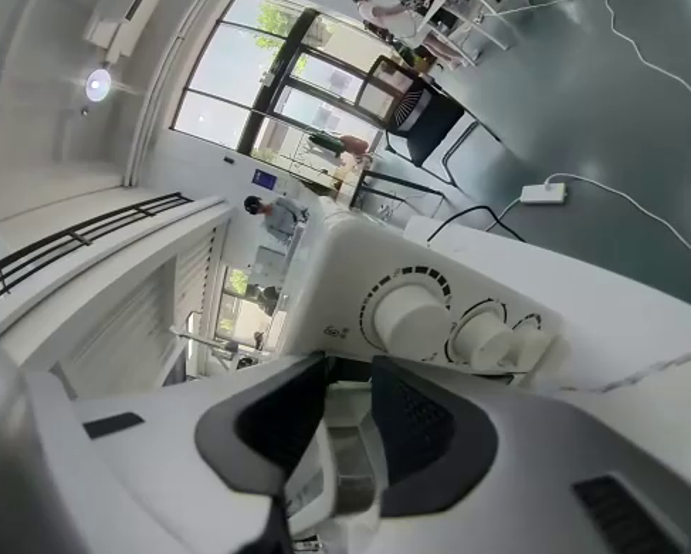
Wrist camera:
- How far from the camera would you say the control knobs at (410, 317) is, in metres?
- Approx. 0.10 meters.
- How far from the camera would you say point (214, 179) is, in metres?
- Approx. 3.82 meters.
- How far from the camera would you say point (213, 188) is, in metres?
- Approx. 3.90 meters.
